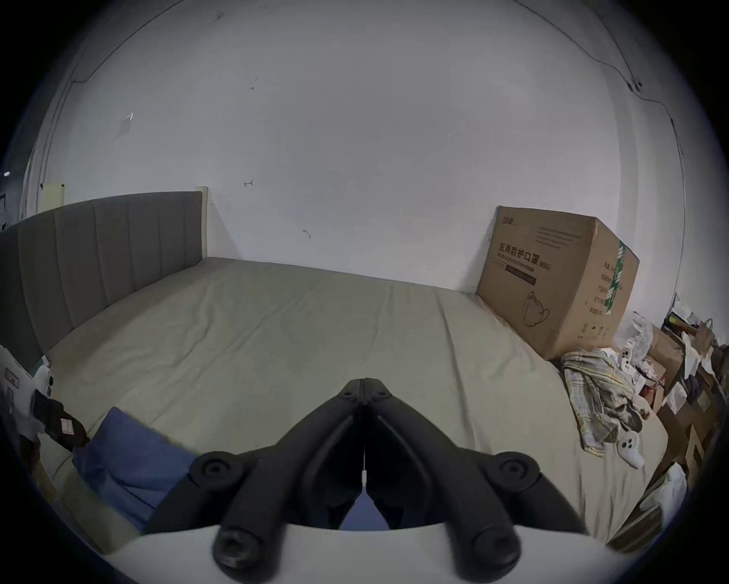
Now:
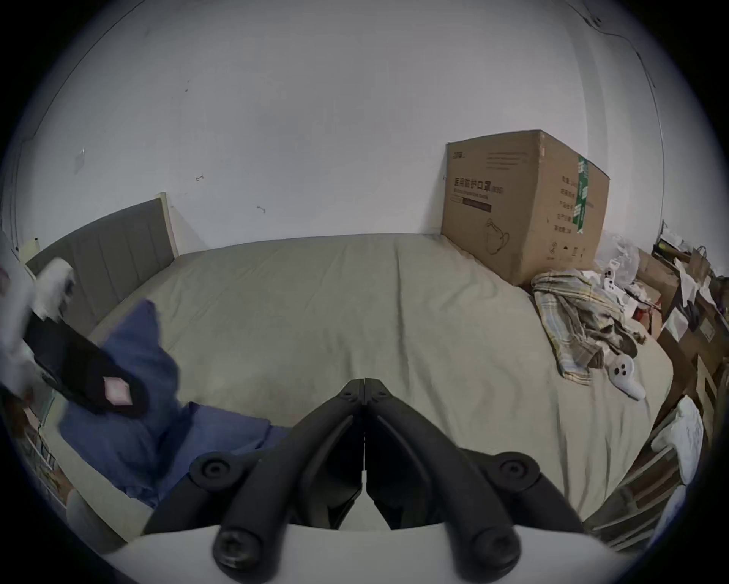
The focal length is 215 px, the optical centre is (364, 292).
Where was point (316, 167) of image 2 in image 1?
[372, 204]
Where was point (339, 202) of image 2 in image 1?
[387, 244]
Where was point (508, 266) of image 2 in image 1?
[543, 341]
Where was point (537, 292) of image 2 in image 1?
[567, 369]
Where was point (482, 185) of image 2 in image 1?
[529, 257]
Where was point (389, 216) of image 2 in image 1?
[432, 268]
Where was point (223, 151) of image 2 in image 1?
[279, 163]
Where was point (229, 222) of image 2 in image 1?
[270, 237]
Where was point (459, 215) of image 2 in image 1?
[499, 279]
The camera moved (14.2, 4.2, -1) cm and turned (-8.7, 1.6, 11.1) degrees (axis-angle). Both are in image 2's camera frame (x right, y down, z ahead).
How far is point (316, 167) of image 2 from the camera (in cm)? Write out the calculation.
Match in image 1: (372, 204)
Lens distortion: too large to triangulate
Estimated depth: about 86.9 cm
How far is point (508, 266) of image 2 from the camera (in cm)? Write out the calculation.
Match in image 1: (543, 341)
Lens distortion: too large to triangulate
Estimated depth: about 60.2 cm
